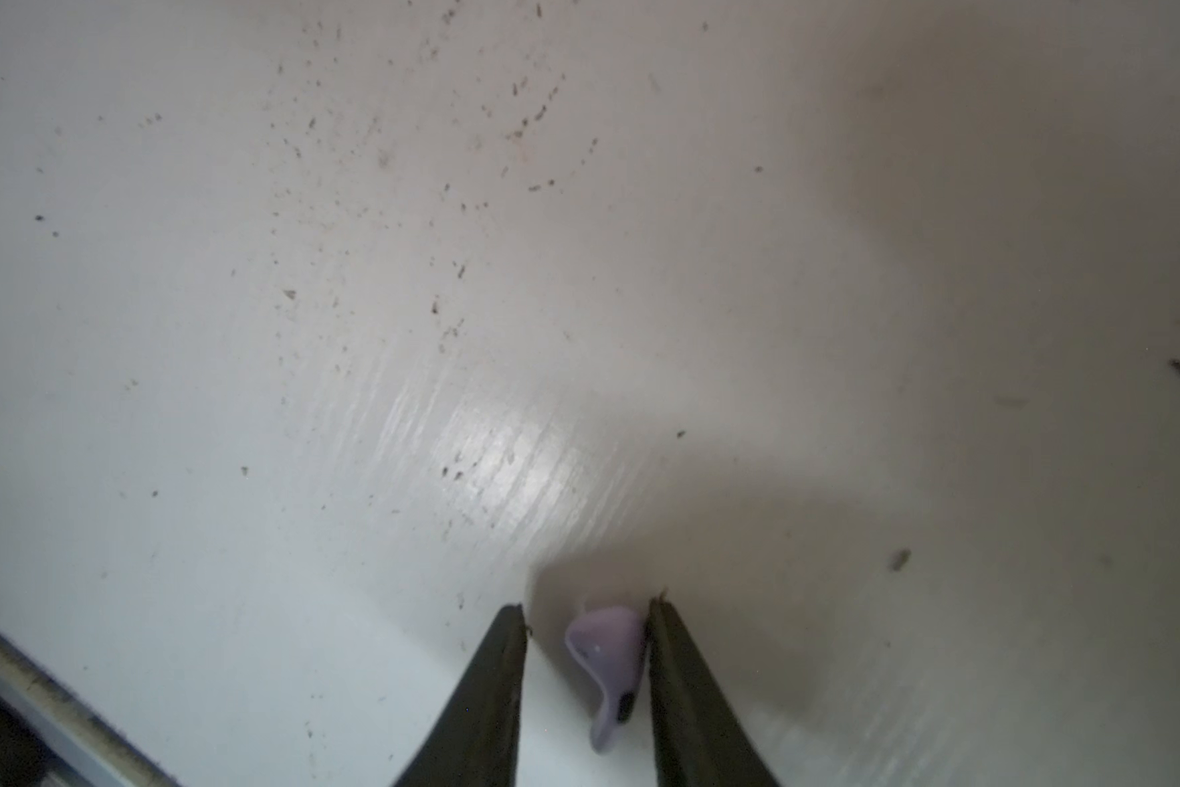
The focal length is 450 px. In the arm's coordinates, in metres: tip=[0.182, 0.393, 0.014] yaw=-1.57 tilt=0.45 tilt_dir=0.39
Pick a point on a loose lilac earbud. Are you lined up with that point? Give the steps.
Loose lilac earbud: at (605, 658)
Where the gripper would land: (581, 630)
Offset right in the image ~ 0.006 m
Offset up in the image ~ -0.003 m
Image right, in the arm's axes = (cos(yaw), sin(yaw)) = (cos(-1.57), sin(-1.57)) = (0.001, -1.000)
Image up, in the arm's axes = (-sin(yaw), cos(yaw)) = (1.000, 0.001)
Move = offset right * image right + offset up * image up = 0.006 * (0.001, -1.000) + (-0.003) * (1.000, 0.001) = (-0.003, -0.006) m
Target = tip + move = (0.182, 0.393) + (-0.003, -0.006) = (0.179, 0.387) m
Distance to move = sqrt((-0.003)**2 + (-0.006)**2) = 0.007 m
Lined up (within 0.02 m)? 0.007 < 0.02, so yes
